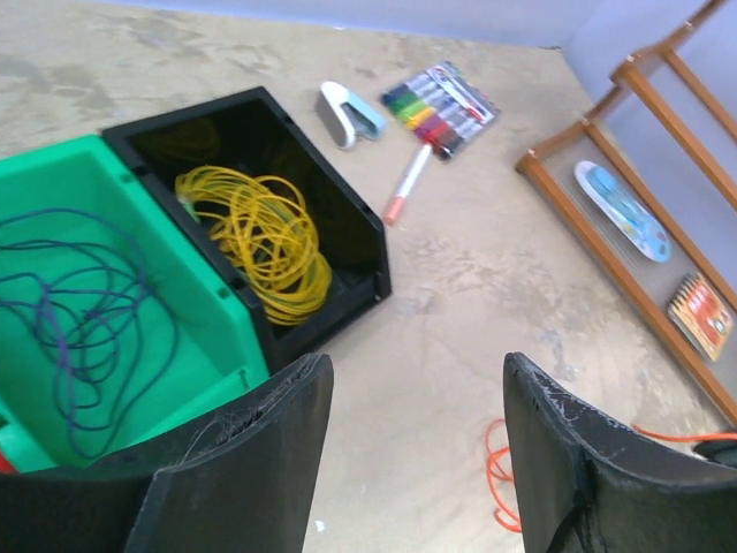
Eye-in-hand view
For alignment with the pink-tipped marker at (402, 192), is a left correction of the hand required? (Y/N)
Y.
Along the approach axis only, how far from the fingertips to the black bin at (235, 133)? Roughly is fine.
The approach-axis offset between the TCP and the black bin at (235, 133) is 0.26 m.
From the jaws, how far left or right is the black bin at (235, 133)? Roughly is fine.
The lateral shift required before the jaws line up with the black bin at (235, 133) is 0.15 m to the left.
